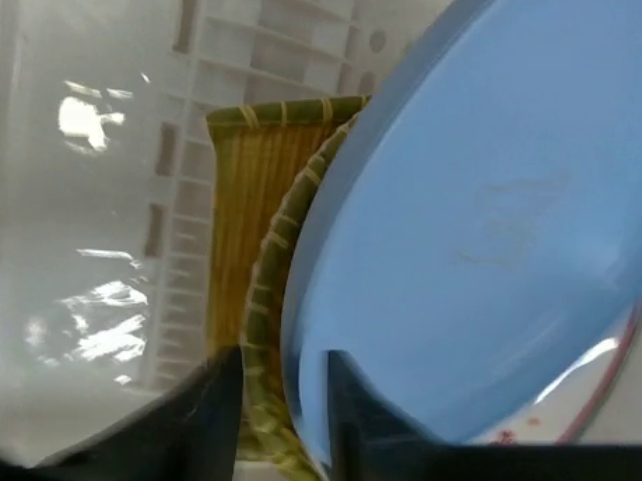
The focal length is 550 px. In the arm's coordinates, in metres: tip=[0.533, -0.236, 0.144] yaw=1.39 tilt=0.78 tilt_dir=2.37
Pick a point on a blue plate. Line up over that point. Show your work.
Blue plate: pixel (539, 160)
Spot straight below the gripper: (212, 309)
Gap right in the image ≈ 0.088 m
Gap up in the image ≈ 0.053 m
Image right, in the arm's axes = (cos(yaw), sin(yaw)) = (cos(1.39), sin(1.39)) = (0.180, 0.984)
Image up, in the arm's axes = (-sin(yaw), cos(yaw)) = (-0.984, 0.180)
Move = gap right × image right + gap up × image up = 0.088 × (0.180, 0.984) + 0.053 × (-0.984, 0.180) = (-0.036, 0.096) m
New position = tip + move = (0.533, -0.236) + (-0.036, 0.096) = (0.497, -0.140) m
Distance to move = √((-0.036)² + 0.096²) = 0.103 m
Already lined up (within 0.02 m)? 0.103 ≥ 0.02, so no
